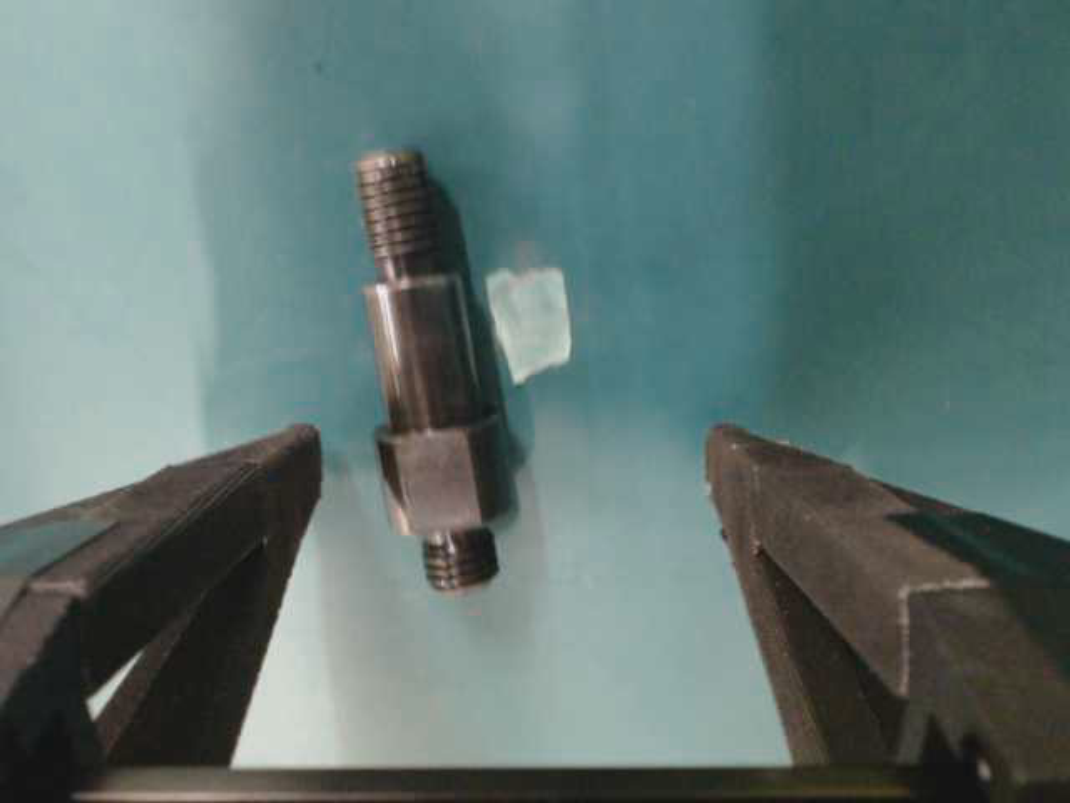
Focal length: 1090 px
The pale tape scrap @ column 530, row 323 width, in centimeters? 1.1
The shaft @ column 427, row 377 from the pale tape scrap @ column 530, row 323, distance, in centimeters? 1.8
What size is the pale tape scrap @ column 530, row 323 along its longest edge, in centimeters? 1.5
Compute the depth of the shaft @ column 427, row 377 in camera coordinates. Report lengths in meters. 0.144
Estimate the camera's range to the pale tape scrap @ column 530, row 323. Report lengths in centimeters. 15.3
